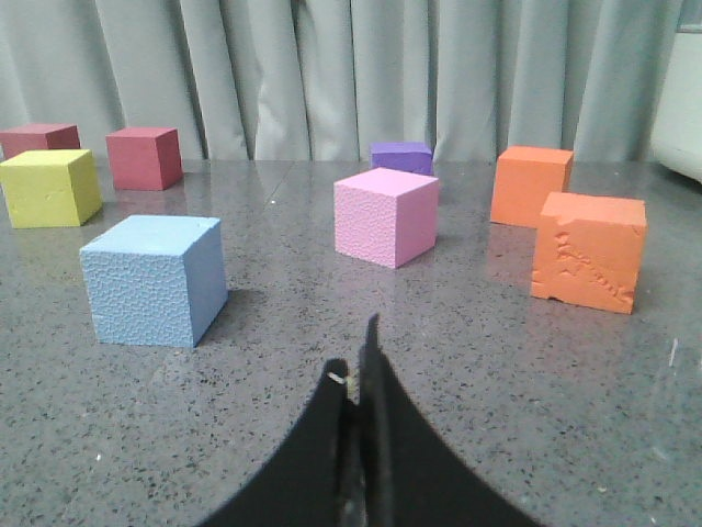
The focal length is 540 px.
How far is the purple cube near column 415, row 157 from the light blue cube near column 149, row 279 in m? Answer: 0.314
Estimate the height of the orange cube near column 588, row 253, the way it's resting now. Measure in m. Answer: 0.060
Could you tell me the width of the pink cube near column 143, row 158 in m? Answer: 0.079
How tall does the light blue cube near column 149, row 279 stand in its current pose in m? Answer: 0.060
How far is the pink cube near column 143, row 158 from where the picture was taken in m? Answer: 0.611
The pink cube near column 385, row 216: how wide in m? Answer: 0.085
